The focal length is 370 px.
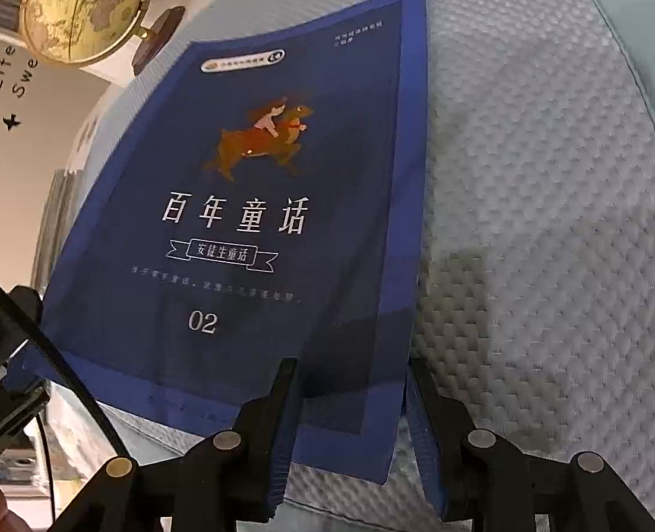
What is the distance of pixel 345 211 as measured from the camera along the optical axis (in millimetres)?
146

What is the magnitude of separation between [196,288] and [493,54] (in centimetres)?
16.1

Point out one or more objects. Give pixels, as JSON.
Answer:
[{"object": "round globe", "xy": [81, 5]}]

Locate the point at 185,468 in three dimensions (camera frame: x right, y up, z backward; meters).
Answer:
(-0.031, -0.043, -0.067)

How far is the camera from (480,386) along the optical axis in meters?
0.104

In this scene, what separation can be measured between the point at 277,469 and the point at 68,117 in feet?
6.927

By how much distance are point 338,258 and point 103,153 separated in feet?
1.603

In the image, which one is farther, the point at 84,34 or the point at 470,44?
the point at 84,34

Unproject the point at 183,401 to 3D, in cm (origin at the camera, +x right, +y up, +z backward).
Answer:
(-6.3, -5.7, -14.3)

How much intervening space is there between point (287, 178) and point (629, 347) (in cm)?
15.0

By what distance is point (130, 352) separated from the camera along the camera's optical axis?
155mm

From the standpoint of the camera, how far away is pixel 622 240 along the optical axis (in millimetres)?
84

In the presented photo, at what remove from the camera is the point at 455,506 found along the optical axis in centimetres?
6.1

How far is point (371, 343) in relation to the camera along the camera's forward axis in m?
0.126

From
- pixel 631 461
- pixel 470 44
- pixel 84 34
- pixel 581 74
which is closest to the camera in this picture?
pixel 631 461

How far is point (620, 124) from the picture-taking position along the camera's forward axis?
8.6cm

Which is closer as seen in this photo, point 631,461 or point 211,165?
point 631,461

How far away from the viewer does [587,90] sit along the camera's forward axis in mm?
95
